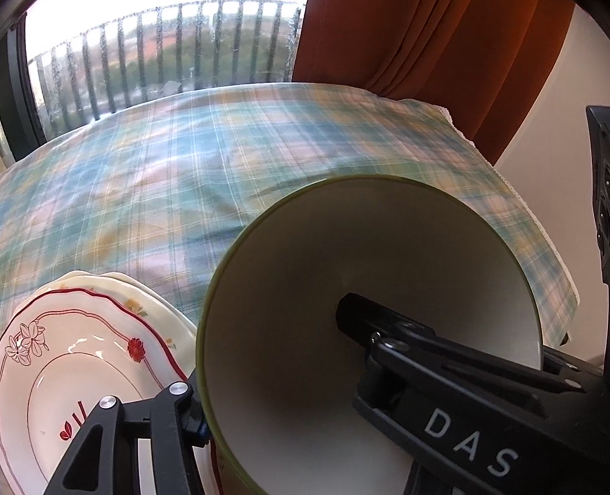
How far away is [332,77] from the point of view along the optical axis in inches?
18.05

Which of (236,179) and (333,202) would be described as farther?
(236,179)

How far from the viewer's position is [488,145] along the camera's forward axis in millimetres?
632

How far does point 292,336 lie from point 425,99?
0.669m

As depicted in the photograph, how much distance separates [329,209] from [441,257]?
5.7 cm

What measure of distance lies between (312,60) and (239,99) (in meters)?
0.193

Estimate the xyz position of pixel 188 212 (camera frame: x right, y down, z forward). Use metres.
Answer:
(-0.103, -0.033, 0.212)

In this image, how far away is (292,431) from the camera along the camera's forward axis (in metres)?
0.079

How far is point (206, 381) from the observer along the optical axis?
0.206 feet

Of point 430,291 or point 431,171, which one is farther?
point 431,171

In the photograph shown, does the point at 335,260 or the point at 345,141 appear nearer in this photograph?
the point at 335,260

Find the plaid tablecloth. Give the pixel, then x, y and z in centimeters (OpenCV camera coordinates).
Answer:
[176,181], at (-13.0, -7.0, 23.4)

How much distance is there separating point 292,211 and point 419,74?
0.583 meters

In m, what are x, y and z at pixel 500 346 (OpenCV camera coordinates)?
(0.088, 0.042, 0.083)

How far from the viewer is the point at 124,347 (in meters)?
0.097

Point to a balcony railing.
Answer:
(168, 52)

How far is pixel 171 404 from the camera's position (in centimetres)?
6.0

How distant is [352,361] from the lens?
0.366ft

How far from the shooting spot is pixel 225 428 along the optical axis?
58 mm
